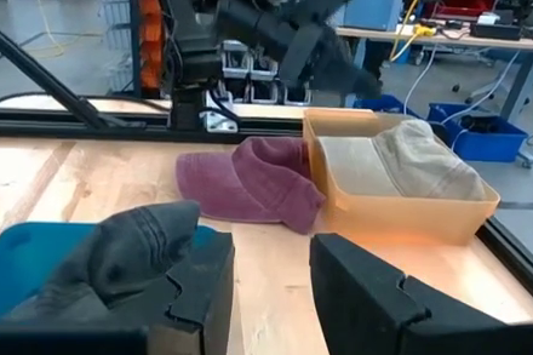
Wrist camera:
What is the maximum extent of the maroon hat @ x=248, y=184? Give it in inches. Tell me briefly.
=> It's 6.9 in long.
which one closer to camera, the blue tray @ x=33, y=245 or the maroon hat @ x=248, y=184? Tell me briefly.
=> Going with the blue tray.
How much distance lies between the beige hat @ x=396, y=164 and the blue tray @ x=33, y=245, point to point? Give it in inches. Tell me briefly.
=> I'd say 16.5 in.
